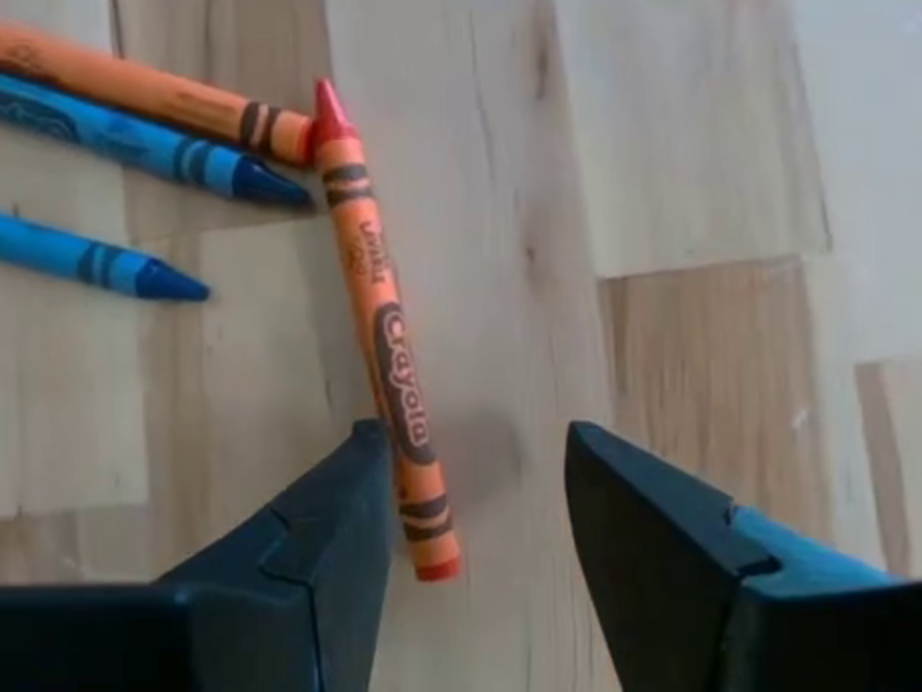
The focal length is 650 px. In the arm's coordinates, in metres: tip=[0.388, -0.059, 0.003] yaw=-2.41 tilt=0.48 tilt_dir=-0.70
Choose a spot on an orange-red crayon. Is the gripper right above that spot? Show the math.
Orange-red crayon: at (341, 155)
Going straight down, the gripper lands at: (487, 445)
Error right in the image ≈ -0.027 m
Error up in the image ≈ 0.052 m
Image right, in the arm's axes = (cos(yaw), sin(yaw)) = (cos(-2.41), sin(-2.41)) = (-0.744, -0.668)
Image up, in the arm's axes = (-sin(yaw), cos(yaw)) = (0.668, -0.744)
Move = error right * image right + error up * image up = -0.027 * (-0.744, -0.668) + 0.052 * (0.668, -0.744) = (0.055, -0.021) m
Goal = tip + move = (0.388, -0.059) + (0.055, -0.021) = (0.443, -0.080) m
Distance to move = sqrt(0.055^2 + (-0.021)^2) = 0.059 m
Lined up (within 0.02 m)? 0.059 >= 0.02, so no
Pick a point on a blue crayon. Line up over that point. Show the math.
Blue crayon: at (185, 159)
Going straight down, the gripper lands at: (487, 445)
Error right in the image ≈ -0.057 m
Error up in the image ≈ 0.052 m
Image right, in the arm's axes = (cos(yaw), sin(yaw)) = (cos(-2.41), sin(-2.41)) = (-0.744, -0.668)
Image up, in the arm's axes = (-sin(yaw), cos(yaw)) = (0.668, -0.744)
Move = error right * image right + error up * image up = -0.057 * (-0.744, -0.668) + 0.052 * (0.668, -0.744) = (0.077, -0.001) m
Goal = tip + move = (0.388, -0.059) + (0.077, -0.001) = (0.465, -0.060) m
Distance to move = sqrt(0.077^2 + (-0.001)^2) = 0.077 m
Lined up before moving (within 0.02 m)? 0.077 >= 0.02, so no
